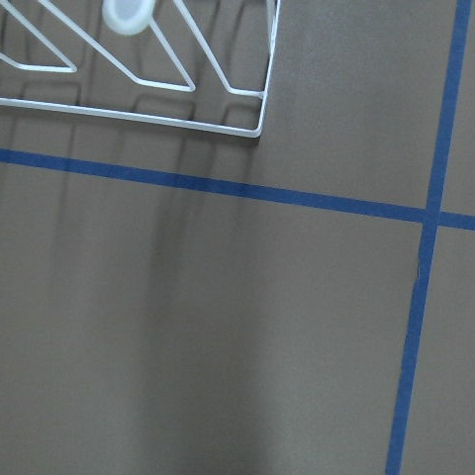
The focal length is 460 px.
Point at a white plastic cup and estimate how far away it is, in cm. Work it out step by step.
Location: (127, 17)
Endpoints: (104, 17), (151, 17)
Span in the image = 151 - 104 = 47 px
Actual span ≈ 1.8 cm
Depth = focal length · actual span / span in the image = 460 · 1.8 / 47 = 17.6 cm
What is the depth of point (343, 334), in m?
0.319
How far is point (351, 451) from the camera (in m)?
0.317
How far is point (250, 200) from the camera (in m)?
0.325
